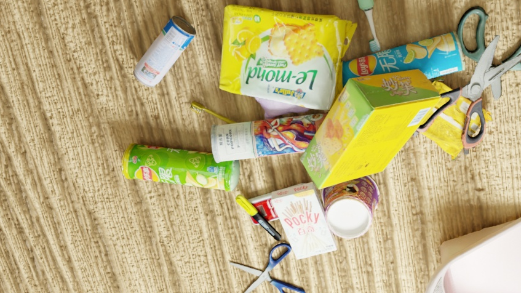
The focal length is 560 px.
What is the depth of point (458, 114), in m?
0.98
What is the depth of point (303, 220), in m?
1.08
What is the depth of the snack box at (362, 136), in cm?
93.5
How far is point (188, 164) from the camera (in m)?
1.06
